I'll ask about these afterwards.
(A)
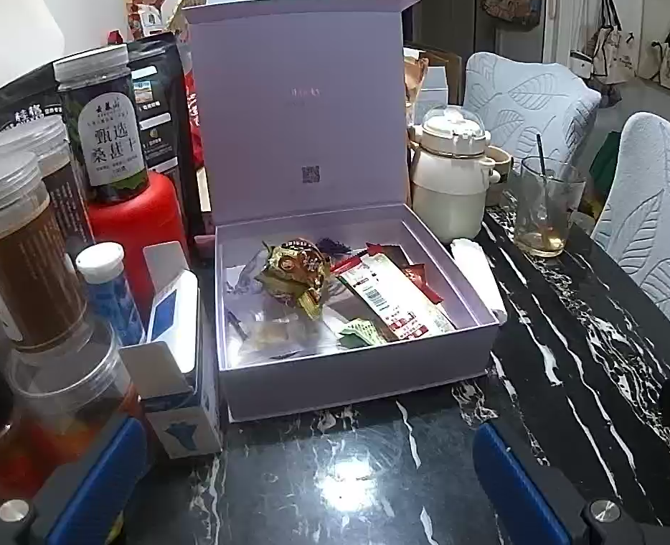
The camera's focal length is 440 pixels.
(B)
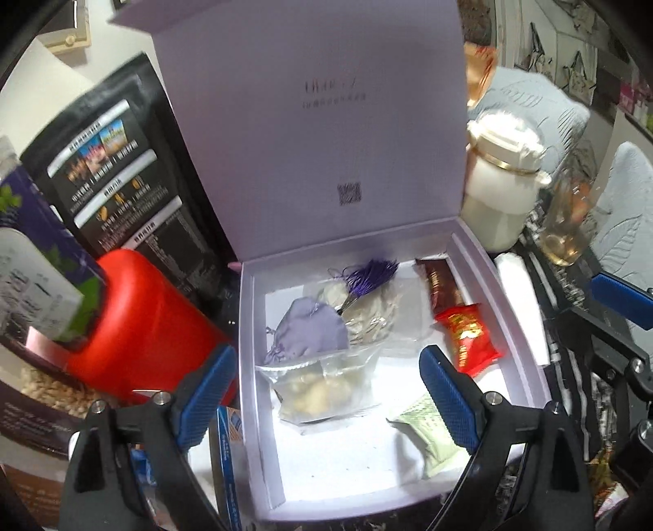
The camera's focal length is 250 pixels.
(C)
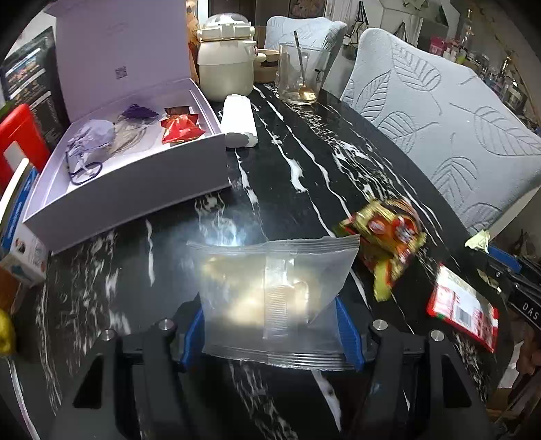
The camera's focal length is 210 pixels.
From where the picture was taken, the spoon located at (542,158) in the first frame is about 51 cm away.
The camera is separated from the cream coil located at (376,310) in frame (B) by 22 cm.
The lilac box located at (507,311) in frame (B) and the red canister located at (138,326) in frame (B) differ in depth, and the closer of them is the red canister.
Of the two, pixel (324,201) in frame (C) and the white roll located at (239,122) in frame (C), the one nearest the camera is pixel (324,201) in frame (C).
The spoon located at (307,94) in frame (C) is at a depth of 31 cm.
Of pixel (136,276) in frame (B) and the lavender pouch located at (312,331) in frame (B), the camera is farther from the lavender pouch located at (312,331) in frame (B).
